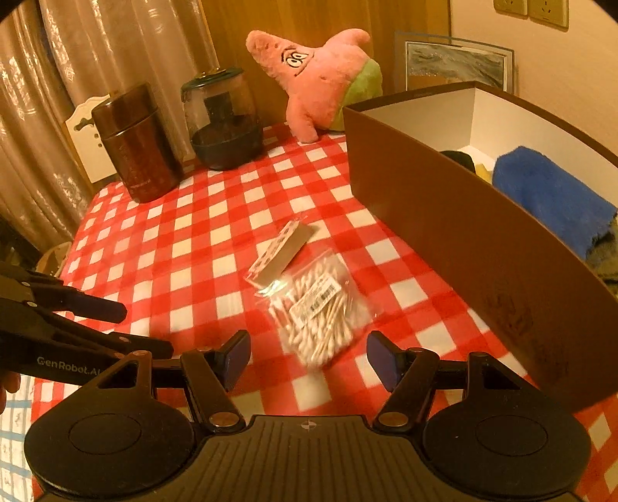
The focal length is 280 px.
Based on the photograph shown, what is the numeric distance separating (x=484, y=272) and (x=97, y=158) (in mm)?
1471

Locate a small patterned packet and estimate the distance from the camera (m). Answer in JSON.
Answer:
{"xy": [280, 251], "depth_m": 0.286}

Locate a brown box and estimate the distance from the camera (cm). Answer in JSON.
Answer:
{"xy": [463, 231], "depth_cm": 19.5}

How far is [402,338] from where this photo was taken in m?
0.22

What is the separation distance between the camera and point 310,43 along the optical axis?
16.36 inches

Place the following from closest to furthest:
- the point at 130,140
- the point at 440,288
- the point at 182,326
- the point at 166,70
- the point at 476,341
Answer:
the point at 476,341, the point at 440,288, the point at 182,326, the point at 130,140, the point at 166,70

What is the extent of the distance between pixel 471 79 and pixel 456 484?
544 millimetres

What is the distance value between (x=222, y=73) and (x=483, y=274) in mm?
434

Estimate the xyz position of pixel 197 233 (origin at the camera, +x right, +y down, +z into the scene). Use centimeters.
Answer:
(-14.5, -4.5, 35.6)

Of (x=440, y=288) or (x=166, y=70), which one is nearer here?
(x=440, y=288)

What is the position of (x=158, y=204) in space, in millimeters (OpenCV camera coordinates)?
(-247, -104, 422)

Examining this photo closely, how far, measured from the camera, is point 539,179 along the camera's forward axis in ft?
0.67

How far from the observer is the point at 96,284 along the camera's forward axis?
1.062ft

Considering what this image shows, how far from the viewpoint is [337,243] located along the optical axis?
0.30m

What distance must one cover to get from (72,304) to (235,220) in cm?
22.9

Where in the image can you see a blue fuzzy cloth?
(552,197)

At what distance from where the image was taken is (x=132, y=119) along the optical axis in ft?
1.09

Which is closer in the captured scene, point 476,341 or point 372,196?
point 476,341

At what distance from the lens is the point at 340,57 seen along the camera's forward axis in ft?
1.18

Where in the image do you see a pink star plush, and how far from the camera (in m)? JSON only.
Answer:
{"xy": [314, 81], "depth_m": 0.377}

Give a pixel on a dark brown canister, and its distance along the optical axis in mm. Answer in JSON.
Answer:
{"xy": [135, 142], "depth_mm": 357}

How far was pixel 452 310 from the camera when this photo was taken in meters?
0.23
